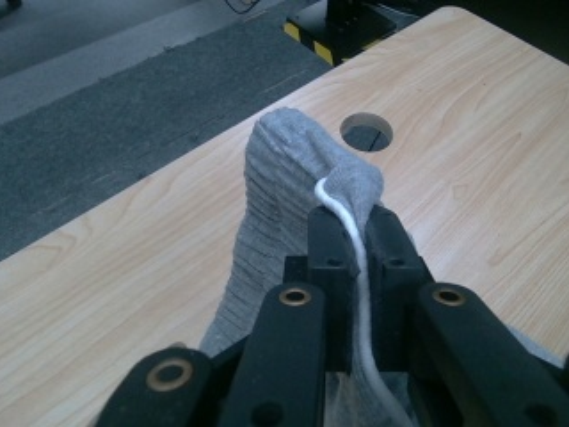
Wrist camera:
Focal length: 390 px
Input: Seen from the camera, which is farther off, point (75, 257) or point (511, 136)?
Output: point (511, 136)
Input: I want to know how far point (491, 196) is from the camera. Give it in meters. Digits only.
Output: 0.316
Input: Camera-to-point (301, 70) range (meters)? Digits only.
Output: 1.302
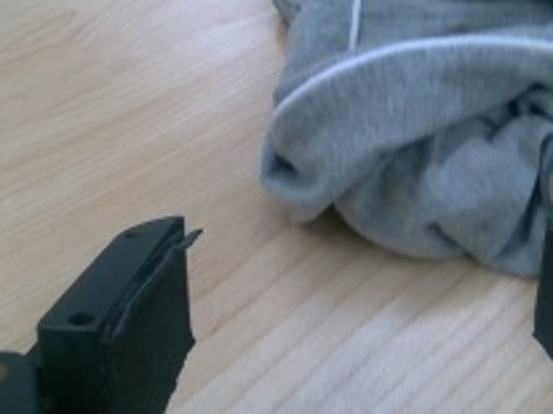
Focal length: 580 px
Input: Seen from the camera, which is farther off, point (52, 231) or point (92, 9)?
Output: point (92, 9)
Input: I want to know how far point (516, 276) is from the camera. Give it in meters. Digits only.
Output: 0.165
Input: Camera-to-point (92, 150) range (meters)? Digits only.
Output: 0.207
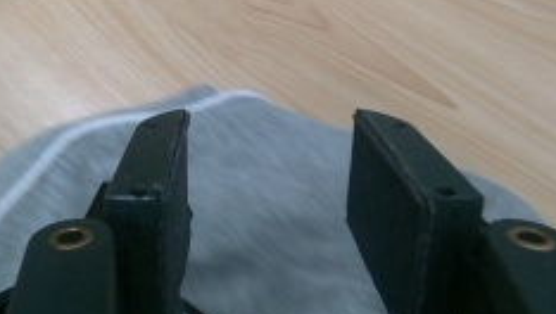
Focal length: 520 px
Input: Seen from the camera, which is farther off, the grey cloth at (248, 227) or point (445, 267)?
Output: grey cloth at (248, 227)
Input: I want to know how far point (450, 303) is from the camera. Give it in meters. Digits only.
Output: 0.080
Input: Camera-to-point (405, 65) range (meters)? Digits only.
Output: 0.262
